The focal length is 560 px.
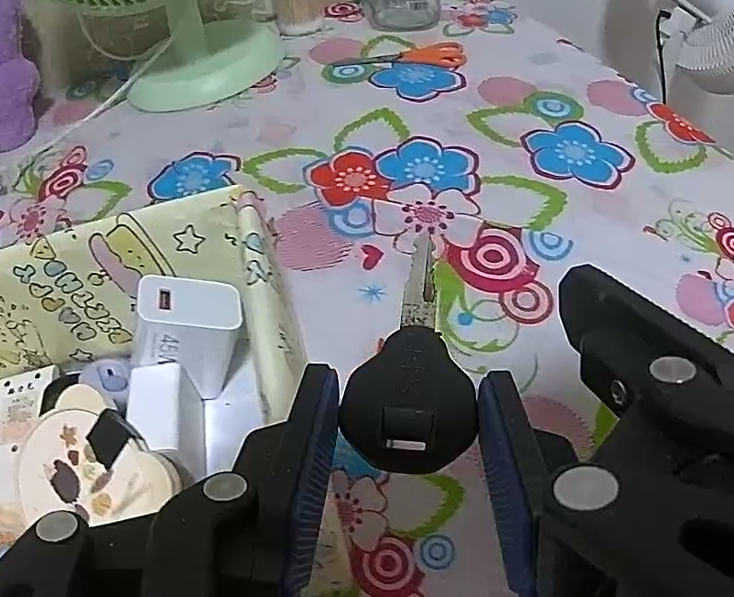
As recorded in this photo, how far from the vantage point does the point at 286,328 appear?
8.25 inches

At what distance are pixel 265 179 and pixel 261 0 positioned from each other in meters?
0.345

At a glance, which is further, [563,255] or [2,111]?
[2,111]

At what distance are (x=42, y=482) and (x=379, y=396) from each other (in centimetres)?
17.3

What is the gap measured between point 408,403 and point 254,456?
0.045 m

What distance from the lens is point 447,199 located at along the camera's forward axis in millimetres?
368

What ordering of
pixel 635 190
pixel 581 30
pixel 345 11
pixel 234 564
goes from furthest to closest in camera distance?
1. pixel 581 30
2. pixel 345 11
3. pixel 635 190
4. pixel 234 564

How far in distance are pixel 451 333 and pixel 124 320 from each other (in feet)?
0.560

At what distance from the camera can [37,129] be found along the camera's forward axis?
51.2 centimetres

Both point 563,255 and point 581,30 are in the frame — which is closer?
point 563,255

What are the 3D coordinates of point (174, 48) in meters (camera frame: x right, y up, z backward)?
(-0.205, 0.254, -0.521)

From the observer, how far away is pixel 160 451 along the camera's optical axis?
0.216 meters

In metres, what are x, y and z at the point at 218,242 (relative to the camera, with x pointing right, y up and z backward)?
(-0.069, 0.025, -0.252)

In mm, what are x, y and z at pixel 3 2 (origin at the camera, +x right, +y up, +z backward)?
(-379, 286, -426)

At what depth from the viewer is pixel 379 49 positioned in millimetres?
525

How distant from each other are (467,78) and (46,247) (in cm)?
37.9

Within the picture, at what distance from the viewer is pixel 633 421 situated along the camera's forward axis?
0.071 meters

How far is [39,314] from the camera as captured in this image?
0.252 metres

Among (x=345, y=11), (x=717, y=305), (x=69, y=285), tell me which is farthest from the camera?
(x=345, y=11)

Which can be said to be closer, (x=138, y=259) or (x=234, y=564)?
(x=234, y=564)

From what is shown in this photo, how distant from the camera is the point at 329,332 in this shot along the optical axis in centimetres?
30.6

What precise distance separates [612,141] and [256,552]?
0.410 meters

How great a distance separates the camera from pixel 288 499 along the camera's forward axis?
0.079m
